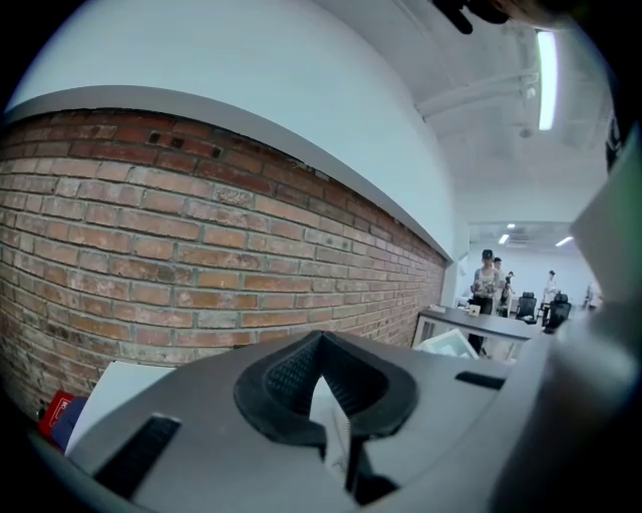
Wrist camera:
Along the camera's viewing axis, the point at (264,305) is 17.7 inches out.
The distance of the point at (436,204) from the point at (264,171) is about 56.2 inches.
The distance from the camera to the point at (451,239) is 66.9 inches.
Measured from the camera, the closer of the point at (334,283) and the point at (436,204) is the point at (334,283).
The camera sees the point at (295,164) at a depth of 19.2 inches.
Measured from the camera, the point at (264,171) is 16.8 inches away.
